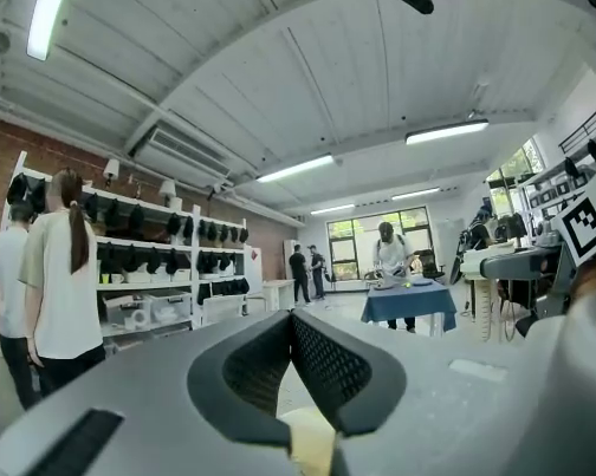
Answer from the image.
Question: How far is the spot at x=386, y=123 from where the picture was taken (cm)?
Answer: Around 203 cm.

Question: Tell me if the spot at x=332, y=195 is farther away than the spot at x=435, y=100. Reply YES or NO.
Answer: YES.

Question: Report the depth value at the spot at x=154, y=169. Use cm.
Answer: Around 205 cm.

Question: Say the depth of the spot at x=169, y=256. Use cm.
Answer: Around 178 cm.

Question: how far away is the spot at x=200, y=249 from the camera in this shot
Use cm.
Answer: Around 218 cm.

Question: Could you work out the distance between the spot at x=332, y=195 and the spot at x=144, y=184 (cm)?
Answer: Around 391 cm.

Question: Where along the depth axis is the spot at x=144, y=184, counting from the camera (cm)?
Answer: Around 200 cm.

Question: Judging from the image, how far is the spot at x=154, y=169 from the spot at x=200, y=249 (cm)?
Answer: Around 140 cm.

